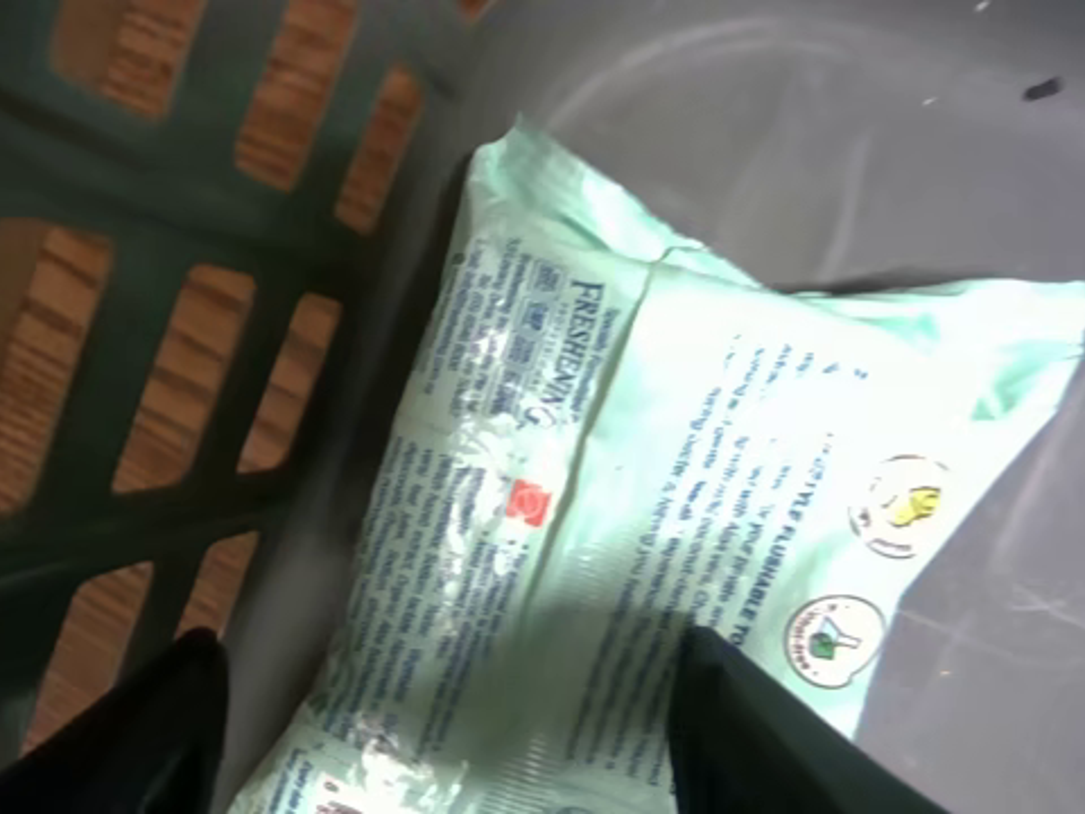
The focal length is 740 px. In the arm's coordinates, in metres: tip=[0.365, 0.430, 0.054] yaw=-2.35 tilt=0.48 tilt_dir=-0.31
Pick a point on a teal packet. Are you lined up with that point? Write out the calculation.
Teal packet: pixel (697, 448)
Going straight down, the gripper lands at: (435, 660)
Error right in the picture ≈ 0.033 m
Error up in the picture ≈ 0.029 m
Picture right, in the arm's axes = (cos(yaw), sin(yaw)) = (cos(-2.35), sin(-2.35)) = (-0.703, -0.711)
Picture up, in the arm's axes = (-sin(yaw), cos(yaw)) = (0.711, -0.703)
Move = error right · picture right + error up · picture up = 0.033 · (-0.703, -0.711) + 0.029 · (0.711, -0.703) = (-0.003, -0.044) m
New position = tip + move = (0.365, 0.430) + (-0.003, -0.044) = (0.362, 0.386) m
Length of the move = √((-0.003)² + (-0.044)²) = 0.044 m
Lined up (within 0.02 m)? 0.044 ≥ 0.02, so no
